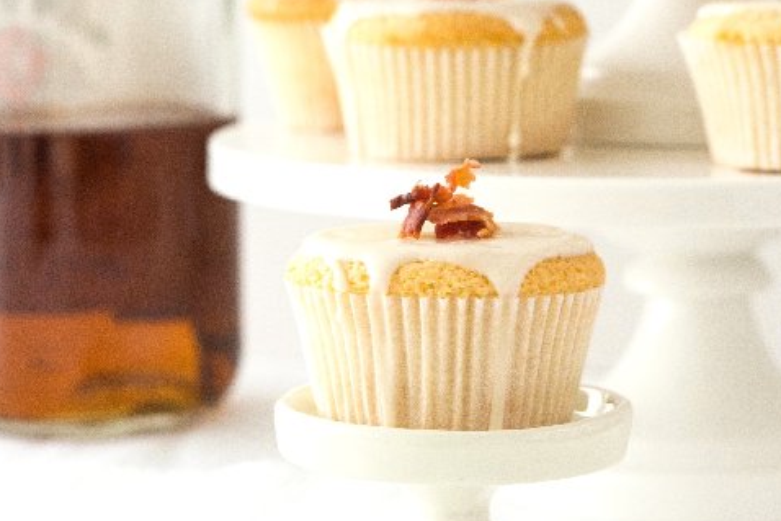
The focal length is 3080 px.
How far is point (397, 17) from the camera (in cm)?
84.2
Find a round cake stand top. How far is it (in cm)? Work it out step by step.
Pixel: (455, 448)
Edges: (278, 445), (624, 445)
Apparent size = 624 - 278 = 346 px
Actual size ≈ 7.6 cm
Distance = focal length × actual size / apparent size = 3080 × 7.6 / 346 = 67.7 cm
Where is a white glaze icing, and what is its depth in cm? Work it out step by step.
Pixel: (461, 252)
Edges: (298, 252), (592, 249)
Apparent size = √((592 - 298)² + (252 - 249)²) = 294 px
Actual size ≈ 6.5 cm
Distance = focal length × actual size / apparent size = 3080 × 6.5 / 294 = 68.1 cm
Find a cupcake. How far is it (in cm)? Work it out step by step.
Pixel: (446, 316)
Edges: (296, 312), (593, 319)
Apparent size = √((593 - 296)² + (319 - 312)²) = 297 px
Actual size ≈ 6.6 cm
Distance = focal length × actual size / apparent size = 3080 × 6.6 / 297 = 68.4 cm
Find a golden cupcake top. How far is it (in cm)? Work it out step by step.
Pixel: (446, 252)
Edges: (299, 249), (597, 255)
Apparent size = √((597 - 299)² + (255 - 249)²) = 298 px
Actual size ≈ 6.6 cm
Distance = focal length × actual size / apparent size = 3080 × 6.6 / 298 = 68.2 cm
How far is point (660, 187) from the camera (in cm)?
78.5
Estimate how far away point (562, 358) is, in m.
0.695
